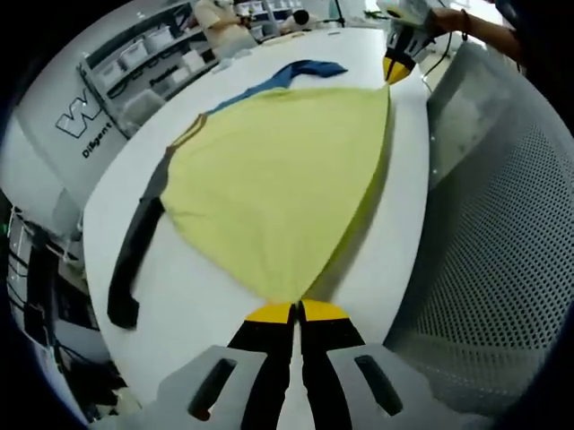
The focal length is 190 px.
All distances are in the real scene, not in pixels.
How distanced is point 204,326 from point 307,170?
203mm

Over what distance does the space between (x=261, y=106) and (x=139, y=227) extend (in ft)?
1.040

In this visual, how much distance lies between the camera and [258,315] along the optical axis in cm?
9.0

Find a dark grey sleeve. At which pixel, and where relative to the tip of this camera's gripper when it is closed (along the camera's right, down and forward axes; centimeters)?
(134, 260), offset (-24.2, 2.1, 9.3)

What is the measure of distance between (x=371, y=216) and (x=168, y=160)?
394mm

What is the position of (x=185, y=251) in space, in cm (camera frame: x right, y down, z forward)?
(-13.1, 4.5, 20.6)

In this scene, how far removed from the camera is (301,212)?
0.185m

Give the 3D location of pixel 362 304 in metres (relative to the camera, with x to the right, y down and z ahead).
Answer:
(0.058, 0.073, 0.135)

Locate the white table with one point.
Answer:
(207, 305)

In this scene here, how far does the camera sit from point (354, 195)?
179 millimetres

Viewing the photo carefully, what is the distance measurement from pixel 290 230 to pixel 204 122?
0.363m

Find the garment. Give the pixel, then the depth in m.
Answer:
(278, 179), 0.217 m

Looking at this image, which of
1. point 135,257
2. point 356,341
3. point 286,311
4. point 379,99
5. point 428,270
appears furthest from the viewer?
point 379,99

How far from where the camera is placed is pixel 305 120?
27.0 cm

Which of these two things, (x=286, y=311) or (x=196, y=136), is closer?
(x=286, y=311)

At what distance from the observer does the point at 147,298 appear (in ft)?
0.609

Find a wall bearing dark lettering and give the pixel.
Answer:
(85, 134)

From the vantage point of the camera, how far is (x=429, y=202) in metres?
0.160

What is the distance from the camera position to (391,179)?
185 millimetres

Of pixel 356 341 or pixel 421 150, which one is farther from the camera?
pixel 421 150

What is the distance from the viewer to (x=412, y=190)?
0.564ft
